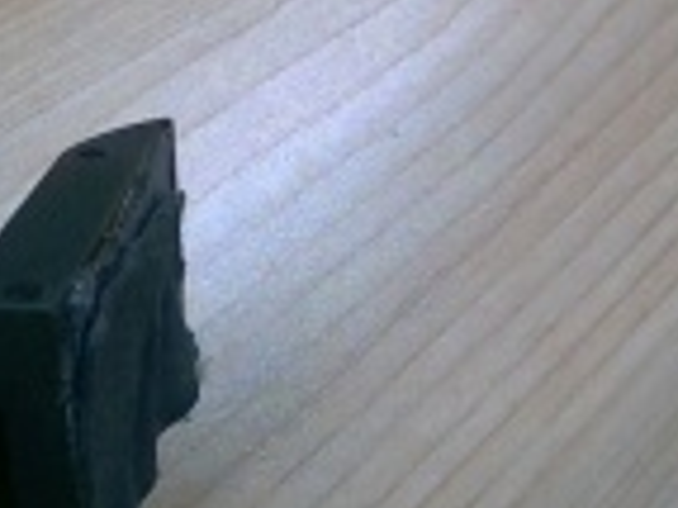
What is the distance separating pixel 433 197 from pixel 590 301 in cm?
2.8

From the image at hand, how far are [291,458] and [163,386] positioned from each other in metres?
0.041

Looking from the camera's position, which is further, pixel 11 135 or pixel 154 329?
pixel 11 135

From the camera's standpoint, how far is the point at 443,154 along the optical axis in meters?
0.157

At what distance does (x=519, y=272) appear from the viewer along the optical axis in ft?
0.499

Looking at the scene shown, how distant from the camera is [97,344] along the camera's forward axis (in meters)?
0.076

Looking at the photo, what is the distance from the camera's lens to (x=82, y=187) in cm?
8.9

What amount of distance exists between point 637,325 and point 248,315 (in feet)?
0.189

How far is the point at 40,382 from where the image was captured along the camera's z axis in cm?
7.3

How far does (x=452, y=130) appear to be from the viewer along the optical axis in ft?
0.520

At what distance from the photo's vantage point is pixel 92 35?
0.152 metres

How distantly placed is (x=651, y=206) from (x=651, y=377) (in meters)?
0.028

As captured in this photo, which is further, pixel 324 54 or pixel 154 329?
pixel 324 54

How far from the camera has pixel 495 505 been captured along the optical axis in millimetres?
140

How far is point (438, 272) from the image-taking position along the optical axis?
5.89 inches

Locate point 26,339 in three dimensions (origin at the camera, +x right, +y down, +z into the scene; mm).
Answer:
(-22, 6, 72)

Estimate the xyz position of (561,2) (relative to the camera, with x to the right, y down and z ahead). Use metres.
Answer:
(0.038, -0.043, 0.171)

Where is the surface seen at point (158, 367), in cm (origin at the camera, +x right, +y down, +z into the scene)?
(-1.7, 1.0, 9.7)

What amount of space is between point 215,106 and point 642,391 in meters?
0.075

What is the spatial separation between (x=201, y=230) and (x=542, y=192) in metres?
0.053
